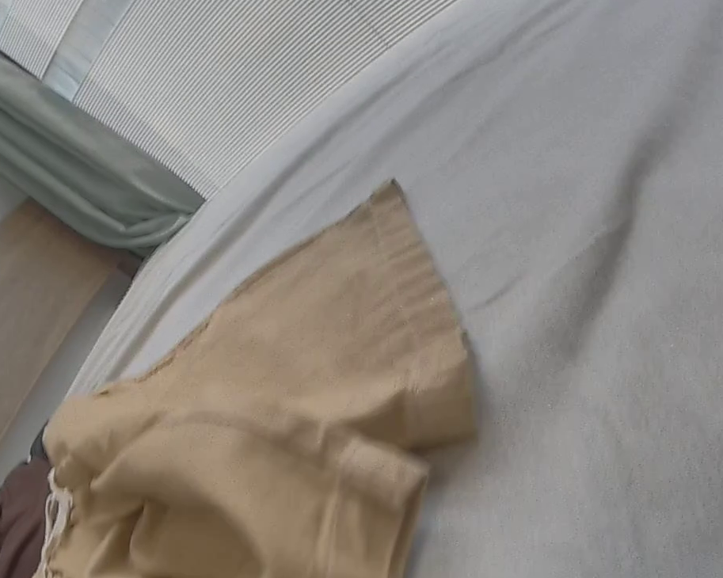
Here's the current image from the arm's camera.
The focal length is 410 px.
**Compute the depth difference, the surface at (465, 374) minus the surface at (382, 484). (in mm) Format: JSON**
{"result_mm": 23}

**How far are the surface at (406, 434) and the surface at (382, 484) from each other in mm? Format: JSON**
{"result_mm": 24}

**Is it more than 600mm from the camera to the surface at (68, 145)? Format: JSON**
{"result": true}

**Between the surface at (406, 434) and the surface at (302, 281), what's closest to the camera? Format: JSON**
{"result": "surface at (406, 434)"}

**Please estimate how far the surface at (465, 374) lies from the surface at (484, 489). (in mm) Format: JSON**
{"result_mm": 36}

